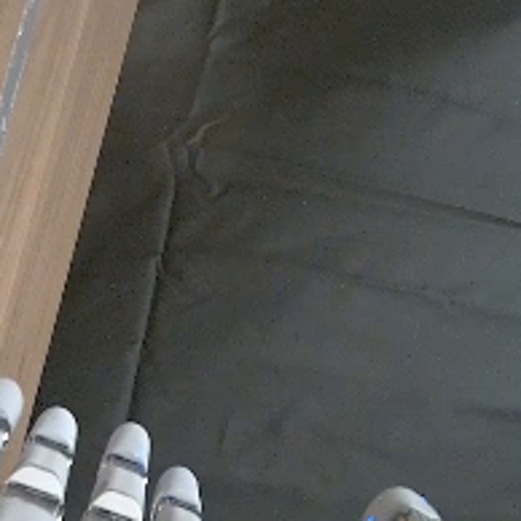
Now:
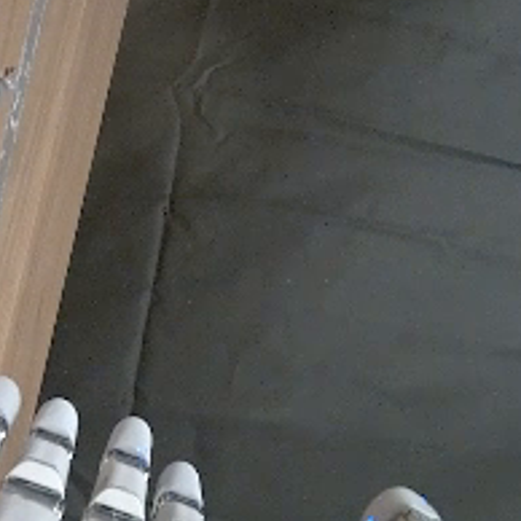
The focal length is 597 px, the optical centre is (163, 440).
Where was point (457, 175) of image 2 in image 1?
[456, 234]
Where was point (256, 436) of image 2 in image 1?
[249, 496]
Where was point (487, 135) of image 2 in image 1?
[485, 195]
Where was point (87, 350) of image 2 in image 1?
[75, 399]
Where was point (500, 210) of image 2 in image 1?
[500, 270]
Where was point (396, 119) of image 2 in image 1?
[392, 178]
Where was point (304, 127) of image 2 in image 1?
[300, 184]
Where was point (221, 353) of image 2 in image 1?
[213, 409]
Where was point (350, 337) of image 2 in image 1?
[347, 395]
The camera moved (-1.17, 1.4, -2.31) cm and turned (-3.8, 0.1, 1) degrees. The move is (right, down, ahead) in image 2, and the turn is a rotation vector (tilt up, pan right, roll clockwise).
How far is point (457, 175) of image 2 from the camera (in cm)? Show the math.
Same point in image 1: (456, 234)
Lens distortion: small, but non-square pixels can throw off triangulation
Depth by eye ≈ 60.6 cm
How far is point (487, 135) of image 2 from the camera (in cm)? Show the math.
Same point in image 1: (485, 195)
Lens distortion: small, but non-square pixels can throw off triangulation
Depth by eye ≈ 60.8 cm
